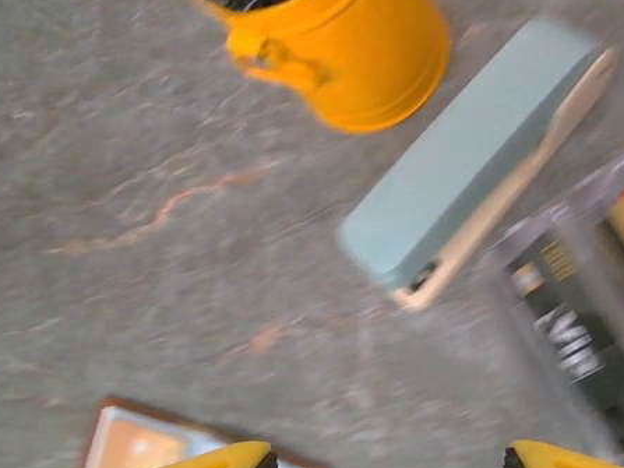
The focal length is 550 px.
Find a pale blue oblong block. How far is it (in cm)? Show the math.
Position in the image: (473, 166)
Endpoints: (373, 279), (583, 33)
Apparent size = sqrt((583 - 373)**2 + (279 - 33)**2) = 323 px
Physical size ~ 14.2 cm
Depth = focal length * physical size / apparent size = 550 * 14.2 / 323 = 24.2 cm
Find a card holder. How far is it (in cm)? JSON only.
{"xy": [147, 439], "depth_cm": 30.9}
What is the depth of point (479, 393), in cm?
26.4
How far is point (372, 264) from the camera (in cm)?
22.5
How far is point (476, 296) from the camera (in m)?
0.27
